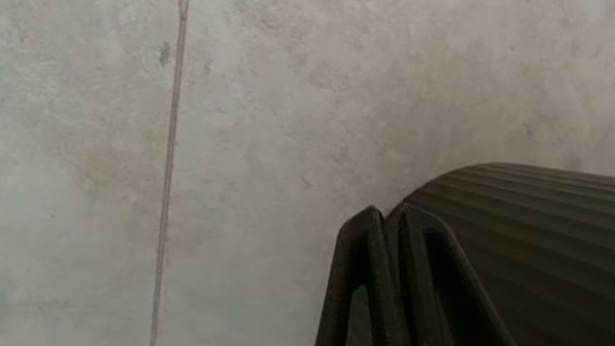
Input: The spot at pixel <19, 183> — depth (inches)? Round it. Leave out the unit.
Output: 13
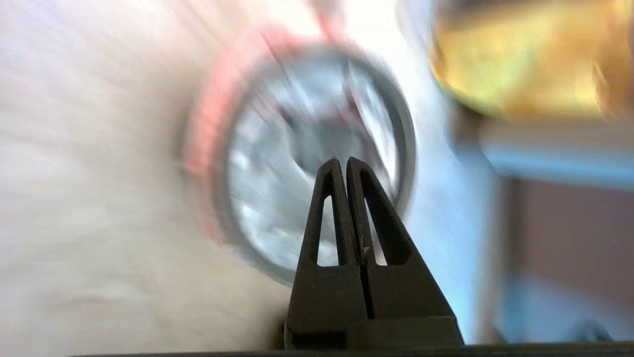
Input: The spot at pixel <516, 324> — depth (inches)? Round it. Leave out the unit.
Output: 54
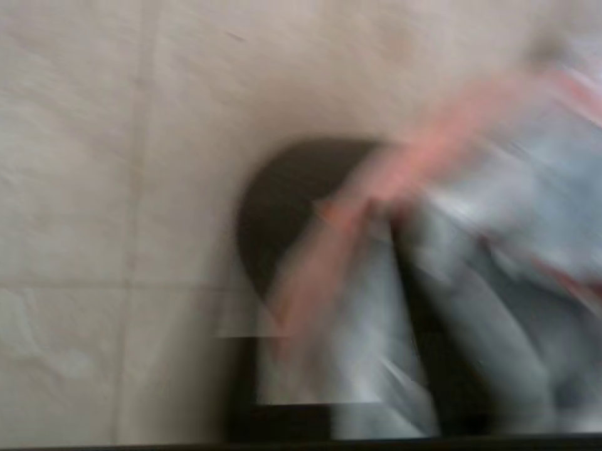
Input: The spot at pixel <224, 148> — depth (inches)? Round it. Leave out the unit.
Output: 16
